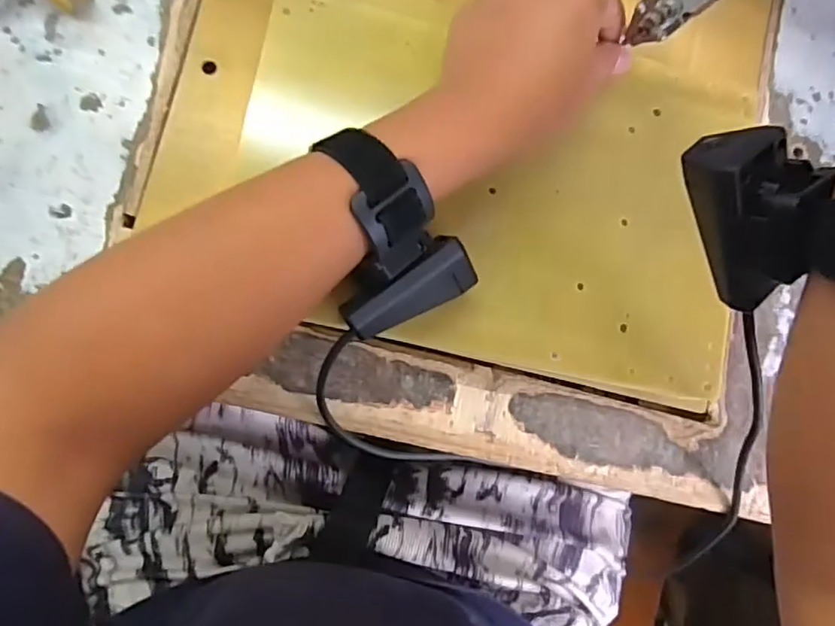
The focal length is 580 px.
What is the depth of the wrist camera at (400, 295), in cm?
29.5
